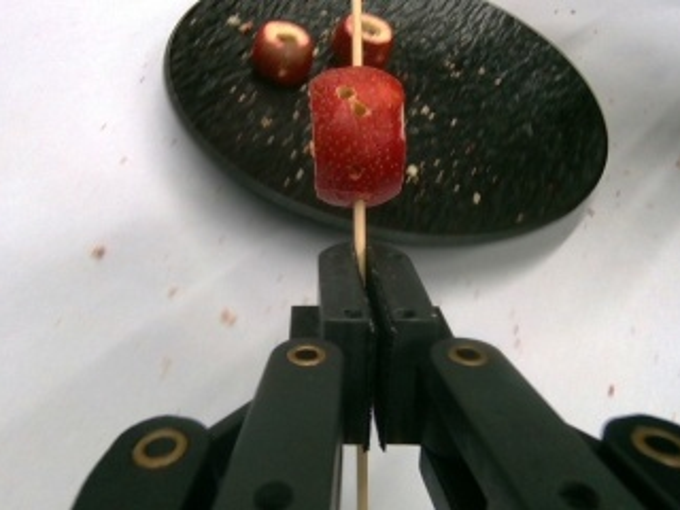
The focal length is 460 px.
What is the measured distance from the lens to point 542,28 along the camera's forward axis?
32.2cm

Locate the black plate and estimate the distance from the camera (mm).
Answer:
(519, 137), 225 mm

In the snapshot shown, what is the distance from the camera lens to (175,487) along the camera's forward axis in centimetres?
4.9

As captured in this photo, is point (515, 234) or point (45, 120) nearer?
point (515, 234)

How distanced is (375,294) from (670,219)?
207mm

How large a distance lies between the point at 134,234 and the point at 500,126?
176mm

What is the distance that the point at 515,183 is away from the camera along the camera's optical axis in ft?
0.653

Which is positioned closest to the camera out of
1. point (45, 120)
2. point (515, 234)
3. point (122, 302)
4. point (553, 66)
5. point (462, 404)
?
point (462, 404)

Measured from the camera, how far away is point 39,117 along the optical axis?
0.641 feet

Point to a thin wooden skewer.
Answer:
(358,228)

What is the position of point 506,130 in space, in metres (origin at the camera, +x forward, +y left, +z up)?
(0.228, -0.080, 0.060)

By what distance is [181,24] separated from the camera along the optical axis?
214 millimetres

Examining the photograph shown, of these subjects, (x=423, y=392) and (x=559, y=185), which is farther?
(x=559, y=185)

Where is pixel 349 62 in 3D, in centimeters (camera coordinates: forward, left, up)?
(22.7, -0.4, 9.4)

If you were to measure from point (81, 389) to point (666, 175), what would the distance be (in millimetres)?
283

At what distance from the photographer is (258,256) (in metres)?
0.174

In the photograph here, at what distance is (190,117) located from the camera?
7.00 inches

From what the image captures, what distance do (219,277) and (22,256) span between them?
0.070 m

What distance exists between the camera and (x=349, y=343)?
3.05 inches
